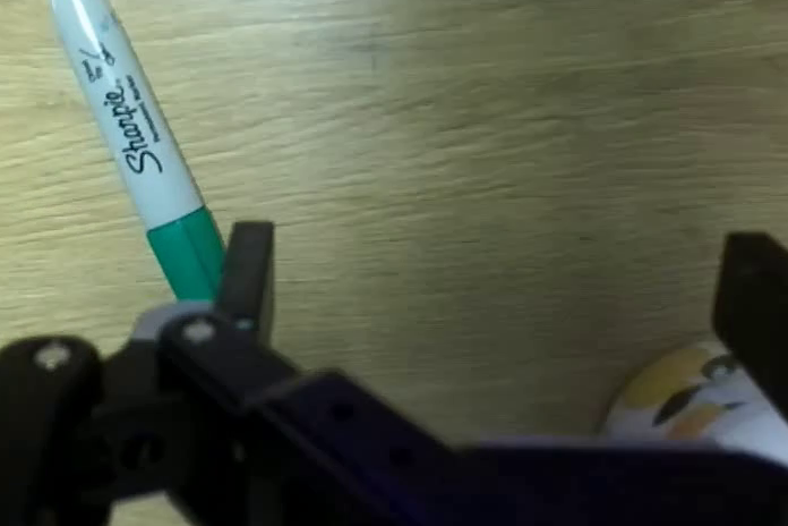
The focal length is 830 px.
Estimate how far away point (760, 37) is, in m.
0.292
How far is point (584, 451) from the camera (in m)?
0.096
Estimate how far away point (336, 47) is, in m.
0.295
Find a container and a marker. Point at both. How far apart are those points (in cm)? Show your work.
Container: at (662, 399), depth ≈ 27.9 cm
Marker: at (128, 108), depth ≈ 28.7 cm
Difference in the image plane ≈ 20.6 cm
Depth difference = 28.7 − 27.9 = 0.8 cm
Distance = √(difference in the image plane² + depth difference²) = √(20.6² + 0.8²) = 20.6 cm
